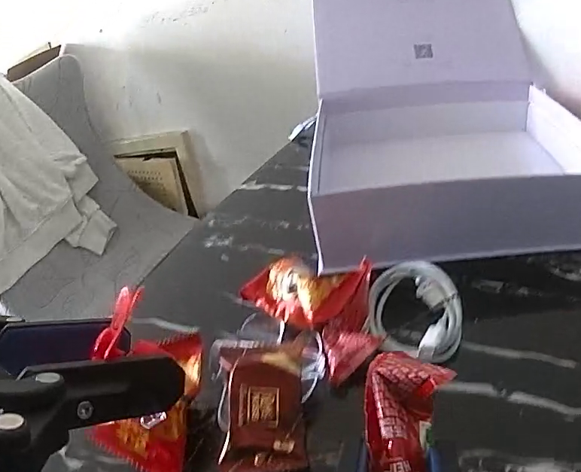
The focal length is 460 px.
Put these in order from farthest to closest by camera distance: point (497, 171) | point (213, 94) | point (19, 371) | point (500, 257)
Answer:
1. point (213, 94)
2. point (497, 171)
3. point (500, 257)
4. point (19, 371)

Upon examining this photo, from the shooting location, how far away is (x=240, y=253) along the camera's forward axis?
0.354 metres

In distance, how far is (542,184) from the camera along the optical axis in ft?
0.841

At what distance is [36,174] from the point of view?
0.827 meters

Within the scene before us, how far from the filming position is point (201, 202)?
1112 mm

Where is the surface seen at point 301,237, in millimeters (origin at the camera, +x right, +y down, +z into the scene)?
(8, 1, 353)

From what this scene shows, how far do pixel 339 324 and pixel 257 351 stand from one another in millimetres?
50

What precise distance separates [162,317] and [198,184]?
804 mm

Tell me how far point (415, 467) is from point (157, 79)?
1.019 m

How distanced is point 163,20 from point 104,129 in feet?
1.200

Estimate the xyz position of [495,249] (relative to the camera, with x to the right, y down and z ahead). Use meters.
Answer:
(0.135, 0.006, 0.286)

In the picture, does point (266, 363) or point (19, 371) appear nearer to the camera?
point (19, 371)

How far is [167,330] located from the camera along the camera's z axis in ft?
0.974

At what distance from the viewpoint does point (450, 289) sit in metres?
0.245

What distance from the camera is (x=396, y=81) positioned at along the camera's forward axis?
45.0 cm

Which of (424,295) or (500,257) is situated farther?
(500,257)

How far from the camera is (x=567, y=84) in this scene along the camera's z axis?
16.28 inches

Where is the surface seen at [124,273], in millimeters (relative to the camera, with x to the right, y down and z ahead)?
(-333, 61, 883)

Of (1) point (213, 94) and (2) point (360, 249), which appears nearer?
(2) point (360, 249)

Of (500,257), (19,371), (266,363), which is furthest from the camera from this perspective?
(500,257)

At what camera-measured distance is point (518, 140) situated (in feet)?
1.418

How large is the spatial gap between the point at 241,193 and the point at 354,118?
0.140m

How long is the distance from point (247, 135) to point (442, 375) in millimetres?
870
